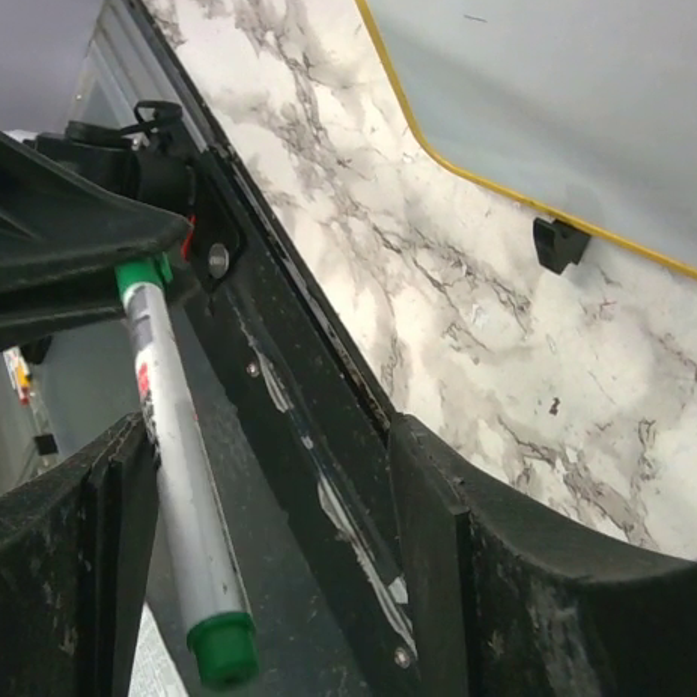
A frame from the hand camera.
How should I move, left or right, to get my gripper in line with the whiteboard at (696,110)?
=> Right
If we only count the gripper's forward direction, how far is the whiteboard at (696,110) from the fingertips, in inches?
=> 4 inches
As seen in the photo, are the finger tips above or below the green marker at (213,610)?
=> Above
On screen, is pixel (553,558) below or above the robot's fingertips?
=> Below
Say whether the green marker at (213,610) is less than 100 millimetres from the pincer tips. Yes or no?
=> Yes
